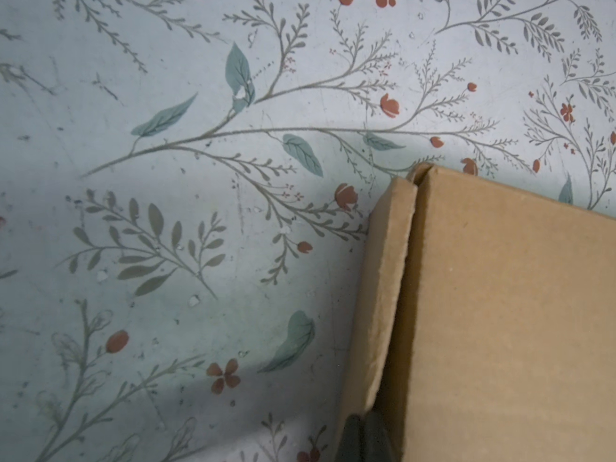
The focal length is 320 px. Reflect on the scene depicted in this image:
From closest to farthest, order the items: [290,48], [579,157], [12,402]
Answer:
[12,402] → [290,48] → [579,157]

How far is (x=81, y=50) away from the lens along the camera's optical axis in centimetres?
14.1

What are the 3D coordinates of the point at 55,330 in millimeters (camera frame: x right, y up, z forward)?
(-84, -32, 123)

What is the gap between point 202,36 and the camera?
5.94 inches

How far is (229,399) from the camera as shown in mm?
128

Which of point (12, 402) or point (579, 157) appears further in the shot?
point (579, 157)

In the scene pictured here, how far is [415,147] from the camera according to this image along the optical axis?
0.16m

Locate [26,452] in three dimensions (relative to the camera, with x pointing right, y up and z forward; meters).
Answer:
(-0.089, -0.068, 0.116)

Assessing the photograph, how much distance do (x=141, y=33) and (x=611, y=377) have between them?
0.763 ft

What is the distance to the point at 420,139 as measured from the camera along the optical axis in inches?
6.53

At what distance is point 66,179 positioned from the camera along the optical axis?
0.13m

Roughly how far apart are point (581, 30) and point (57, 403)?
353mm

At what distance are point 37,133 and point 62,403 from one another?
89mm

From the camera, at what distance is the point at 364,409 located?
0.10m

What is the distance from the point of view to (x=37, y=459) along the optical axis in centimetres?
11.6

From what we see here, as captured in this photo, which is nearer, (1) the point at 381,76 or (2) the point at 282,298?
(2) the point at 282,298

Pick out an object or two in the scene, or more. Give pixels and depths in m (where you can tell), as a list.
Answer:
- lid [595,360]: 0.109 m
- side wall [381,282]

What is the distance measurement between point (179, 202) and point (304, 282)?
0.192 ft
